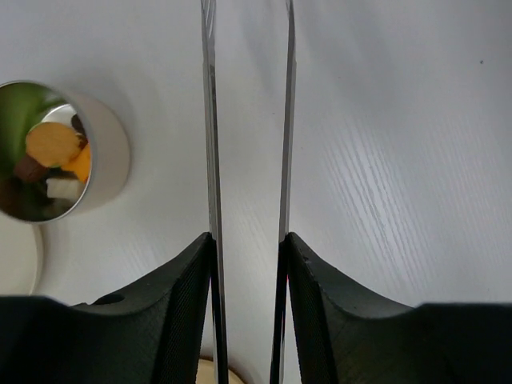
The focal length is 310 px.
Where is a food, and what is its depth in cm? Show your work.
Position in the image: (52, 142)
Edges: (52, 122), (52, 166)
Size in the image = 166 − 122 = 44 px
Real size ≈ 4.0 cm
Depth = focal length × real size / size in the image = 310 × 4.0 / 44 = 28.2 cm
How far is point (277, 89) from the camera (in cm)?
27.9
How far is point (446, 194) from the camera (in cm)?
27.2
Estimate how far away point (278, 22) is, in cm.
27.1
